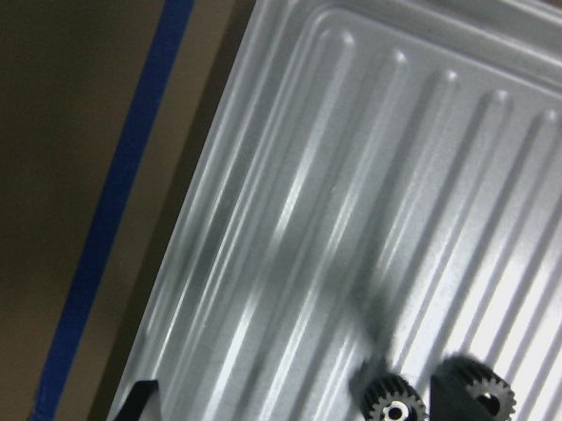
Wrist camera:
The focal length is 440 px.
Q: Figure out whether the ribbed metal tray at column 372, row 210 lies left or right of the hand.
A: right
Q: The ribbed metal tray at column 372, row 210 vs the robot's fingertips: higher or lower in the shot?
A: higher
